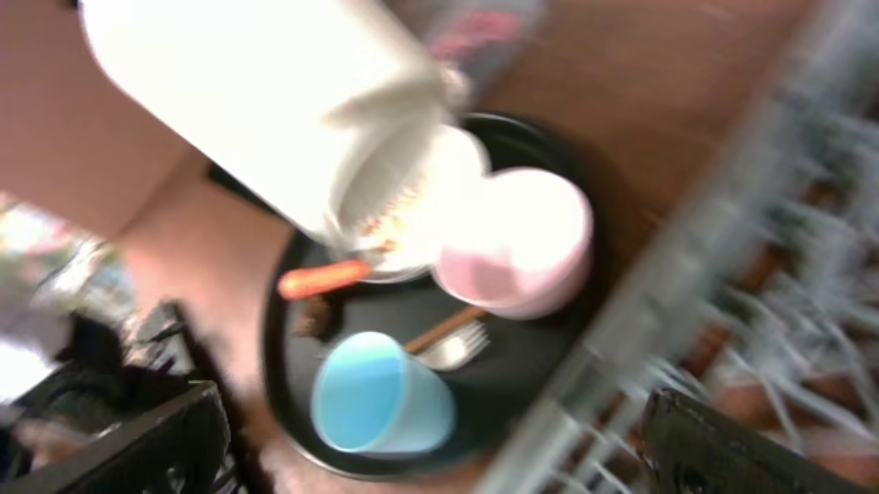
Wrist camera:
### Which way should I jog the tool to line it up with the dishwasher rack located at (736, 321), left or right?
Right

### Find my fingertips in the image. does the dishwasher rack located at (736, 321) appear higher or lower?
Higher

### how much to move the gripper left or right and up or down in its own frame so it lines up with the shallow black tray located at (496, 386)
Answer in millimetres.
Right by 45 millimetres; down by 164 millimetres

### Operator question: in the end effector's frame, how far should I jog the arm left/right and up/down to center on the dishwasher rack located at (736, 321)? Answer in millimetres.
Right by 179 millimetres; down by 80 millimetres

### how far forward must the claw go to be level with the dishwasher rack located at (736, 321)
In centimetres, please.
15 centimetres

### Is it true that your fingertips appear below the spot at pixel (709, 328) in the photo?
Yes

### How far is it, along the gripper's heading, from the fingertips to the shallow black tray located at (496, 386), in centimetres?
19 centimetres

